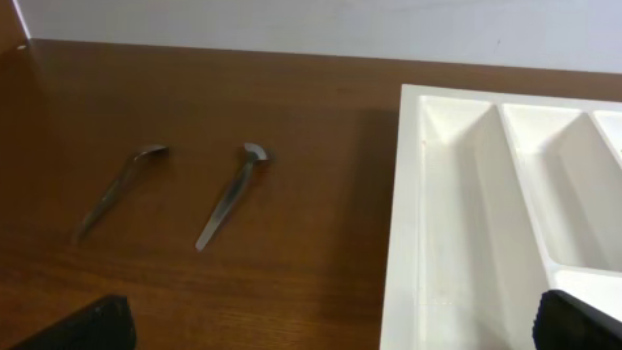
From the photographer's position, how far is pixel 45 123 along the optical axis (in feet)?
1.56

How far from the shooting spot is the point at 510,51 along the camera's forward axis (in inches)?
22.12

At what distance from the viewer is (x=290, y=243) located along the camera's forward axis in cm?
32.7

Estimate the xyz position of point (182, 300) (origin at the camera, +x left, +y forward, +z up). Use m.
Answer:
(0.085, 0.290, -0.083)

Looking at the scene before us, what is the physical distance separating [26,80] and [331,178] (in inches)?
17.38

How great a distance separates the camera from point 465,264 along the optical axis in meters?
0.31

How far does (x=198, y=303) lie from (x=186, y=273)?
2.9 centimetres

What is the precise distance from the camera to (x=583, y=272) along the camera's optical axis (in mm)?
233

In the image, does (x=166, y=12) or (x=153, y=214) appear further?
(x=166, y=12)

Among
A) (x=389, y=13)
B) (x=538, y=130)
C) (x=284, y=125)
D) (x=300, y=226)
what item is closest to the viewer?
(x=300, y=226)

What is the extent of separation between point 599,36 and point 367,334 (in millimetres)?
518

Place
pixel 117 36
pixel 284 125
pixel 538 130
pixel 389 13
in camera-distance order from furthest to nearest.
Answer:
pixel 117 36, pixel 389 13, pixel 284 125, pixel 538 130

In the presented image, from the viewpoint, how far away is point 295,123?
0.47m

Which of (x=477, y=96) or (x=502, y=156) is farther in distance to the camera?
(x=477, y=96)

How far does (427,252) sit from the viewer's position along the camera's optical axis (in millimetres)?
318

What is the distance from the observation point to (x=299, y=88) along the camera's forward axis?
1.736 ft

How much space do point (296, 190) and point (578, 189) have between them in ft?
0.81

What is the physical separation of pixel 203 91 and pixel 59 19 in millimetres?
303

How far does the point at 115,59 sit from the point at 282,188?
380 mm

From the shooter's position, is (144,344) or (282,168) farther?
(282,168)

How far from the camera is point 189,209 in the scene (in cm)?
36.0

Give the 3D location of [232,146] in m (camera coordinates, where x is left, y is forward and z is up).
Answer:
(0.078, 0.433, 0.029)

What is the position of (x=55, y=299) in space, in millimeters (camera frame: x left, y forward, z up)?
(169, 294, -83)
